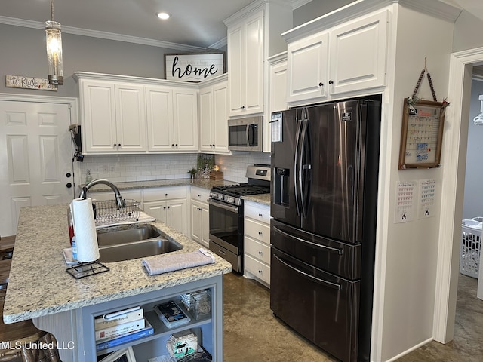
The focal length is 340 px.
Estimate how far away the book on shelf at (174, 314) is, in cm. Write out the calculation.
Endpoints: (161, 303), (181, 325)
Real size ≈ 13.7 cm
Size in pixels = √((181 - 161)² + (325 - 303)²) = 30 px
Depth = focal length × real size / size in pixels = 340 × 13.7 / 30 = 155.3 cm
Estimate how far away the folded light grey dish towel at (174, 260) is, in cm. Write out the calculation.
Endpoints: (144, 267), (212, 254)
Real size ≈ 32.0 cm
Size in pixels = √((212 - 144)² + (267 - 254)²) = 69 px
Depth = focal length × real size / size in pixels = 340 × 32.0 / 69 = 157.7 cm
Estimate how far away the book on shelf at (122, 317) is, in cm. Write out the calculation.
Endpoints: (94, 324), (143, 311)
Real size ≈ 20.9 cm
Size in pixels = √((143 - 94)² + (324 - 311)²) = 51 px
Depth = focal length × real size / size in pixels = 340 × 20.9 / 51 = 139.3 cm
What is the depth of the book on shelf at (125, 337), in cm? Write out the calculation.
Endpoints: (97, 350), (150, 324)
Real size ≈ 24.8 cm
Size in pixels = √((150 - 97)² + (350 - 324)²) = 59 px
Depth = focal length × real size / size in pixels = 340 × 24.8 / 59 = 142.9 cm
